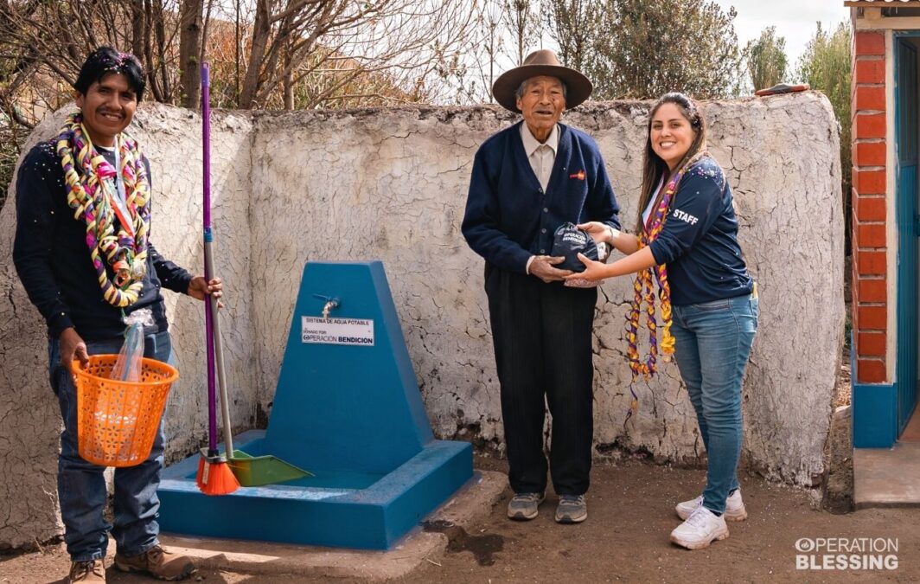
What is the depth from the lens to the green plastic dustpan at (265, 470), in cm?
403.9
